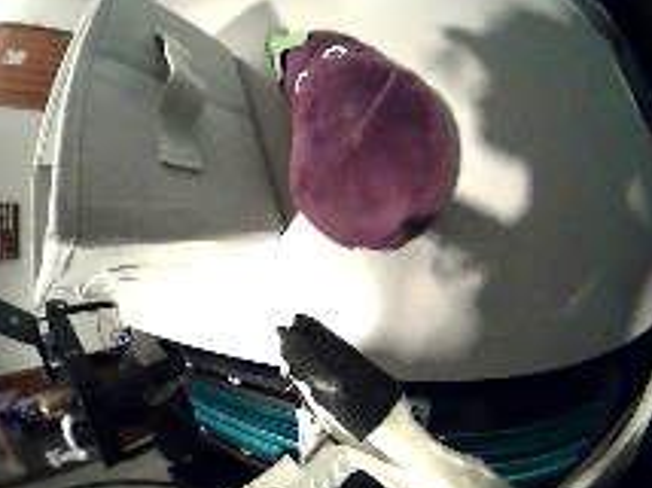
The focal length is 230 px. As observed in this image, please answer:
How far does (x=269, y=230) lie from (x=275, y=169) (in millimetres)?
59

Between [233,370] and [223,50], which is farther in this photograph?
[233,370]

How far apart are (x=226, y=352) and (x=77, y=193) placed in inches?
8.51

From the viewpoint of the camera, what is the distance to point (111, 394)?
424mm

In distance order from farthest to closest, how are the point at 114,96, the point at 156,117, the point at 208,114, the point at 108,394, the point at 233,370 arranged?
1. the point at 108,394
2. the point at 233,370
3. the point at 208,114
4. the point at 156,117
5. the point at 114,96

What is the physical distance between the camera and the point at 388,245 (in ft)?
0.388

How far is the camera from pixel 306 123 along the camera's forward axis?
110mm

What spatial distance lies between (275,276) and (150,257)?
0.104 m

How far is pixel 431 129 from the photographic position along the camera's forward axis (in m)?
0.093

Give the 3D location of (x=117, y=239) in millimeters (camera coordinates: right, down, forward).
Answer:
(-76, -3, 62)

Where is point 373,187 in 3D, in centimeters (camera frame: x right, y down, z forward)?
(2.0, -2.3, 9.7)

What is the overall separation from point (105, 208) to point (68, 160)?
0.080 ft

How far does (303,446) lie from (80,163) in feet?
1.077

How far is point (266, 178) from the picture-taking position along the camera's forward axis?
18.3cm

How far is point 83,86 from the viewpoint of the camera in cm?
5.1

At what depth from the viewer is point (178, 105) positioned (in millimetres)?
97

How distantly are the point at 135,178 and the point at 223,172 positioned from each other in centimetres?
6.4

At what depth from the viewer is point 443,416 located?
18.1 centimetres

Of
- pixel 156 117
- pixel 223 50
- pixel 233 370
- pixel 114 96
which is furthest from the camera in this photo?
pixel 233 370

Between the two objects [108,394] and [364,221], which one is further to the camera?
[108,394]

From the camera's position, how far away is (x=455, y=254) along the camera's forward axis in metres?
0.148

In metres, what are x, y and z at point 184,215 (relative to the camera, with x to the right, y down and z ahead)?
(-0.067, -0.015, 0.096)
